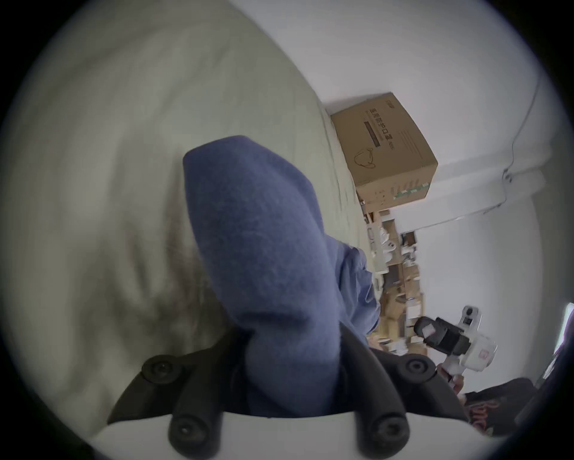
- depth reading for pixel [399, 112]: 0.721 meters
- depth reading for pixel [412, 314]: 2.156 meters
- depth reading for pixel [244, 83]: 0.168 meters
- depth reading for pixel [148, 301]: 0.062 meters
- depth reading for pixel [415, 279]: 2.181 meters
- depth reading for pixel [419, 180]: 0.765 meters
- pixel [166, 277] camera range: 0.074 meters
